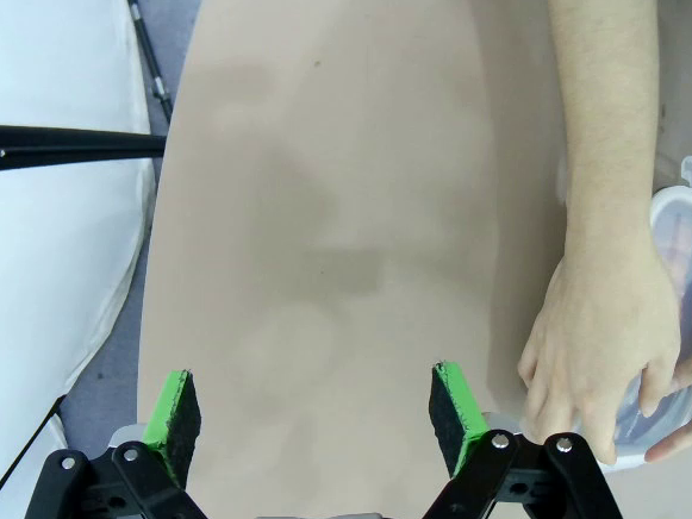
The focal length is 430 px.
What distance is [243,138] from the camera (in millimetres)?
237

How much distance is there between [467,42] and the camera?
0.750ft

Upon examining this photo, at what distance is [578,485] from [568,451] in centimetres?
1.3

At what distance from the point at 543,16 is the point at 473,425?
0.25 meters

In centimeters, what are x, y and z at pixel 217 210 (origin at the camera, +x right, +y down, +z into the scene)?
(-7.6, -2.9, 24.7)

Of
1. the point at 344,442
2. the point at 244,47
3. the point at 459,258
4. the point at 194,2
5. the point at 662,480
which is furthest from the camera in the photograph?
the point at 194,2

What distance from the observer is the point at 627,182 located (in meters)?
0.17

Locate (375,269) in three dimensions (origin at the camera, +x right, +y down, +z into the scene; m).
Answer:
(0.018, 0.006, 0.260)

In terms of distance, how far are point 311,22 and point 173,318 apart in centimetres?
20.1

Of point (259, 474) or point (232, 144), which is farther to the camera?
point (259, 474)

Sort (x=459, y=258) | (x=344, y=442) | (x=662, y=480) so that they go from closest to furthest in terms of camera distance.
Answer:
1. (x=459, y=258)
2. (x=344, y=442)
3. (x=662, y=480)

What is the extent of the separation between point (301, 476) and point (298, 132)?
0.805ft

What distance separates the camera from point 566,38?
173 mm

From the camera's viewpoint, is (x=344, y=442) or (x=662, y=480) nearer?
(x=344, y=442)

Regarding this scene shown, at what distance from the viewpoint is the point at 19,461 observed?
34.95 inches

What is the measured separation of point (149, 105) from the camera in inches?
42.00

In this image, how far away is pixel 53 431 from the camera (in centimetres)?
110.0

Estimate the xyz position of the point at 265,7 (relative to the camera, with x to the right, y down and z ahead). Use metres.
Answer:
(-0.046, -0.146, 0.218)

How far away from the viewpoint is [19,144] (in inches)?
13.96

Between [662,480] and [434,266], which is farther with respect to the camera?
[662,480]

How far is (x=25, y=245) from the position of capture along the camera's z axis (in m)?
0.68

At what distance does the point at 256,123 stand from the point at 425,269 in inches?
5.25

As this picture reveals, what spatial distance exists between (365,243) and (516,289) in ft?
0.35
